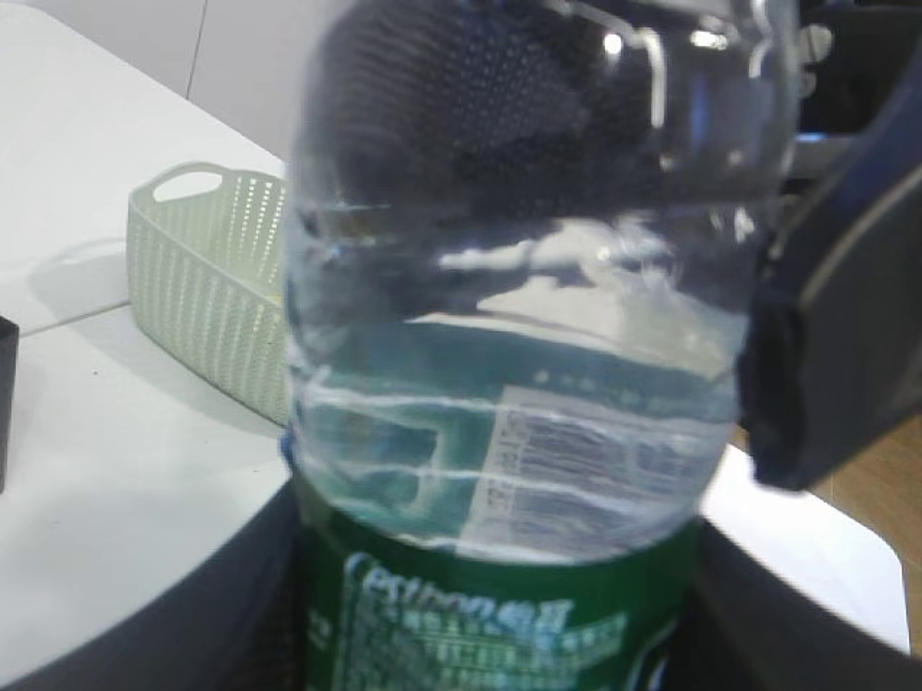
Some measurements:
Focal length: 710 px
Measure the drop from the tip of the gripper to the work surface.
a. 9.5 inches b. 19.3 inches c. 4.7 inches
a

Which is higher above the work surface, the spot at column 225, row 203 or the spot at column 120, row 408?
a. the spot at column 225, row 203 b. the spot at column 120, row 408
a

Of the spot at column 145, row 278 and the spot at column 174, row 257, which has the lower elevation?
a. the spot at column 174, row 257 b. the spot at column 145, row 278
b

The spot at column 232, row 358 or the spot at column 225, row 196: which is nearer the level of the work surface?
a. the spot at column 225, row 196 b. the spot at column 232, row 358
b

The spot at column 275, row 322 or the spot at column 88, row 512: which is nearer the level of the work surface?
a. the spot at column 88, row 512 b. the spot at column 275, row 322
a

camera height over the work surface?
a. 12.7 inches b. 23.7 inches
a

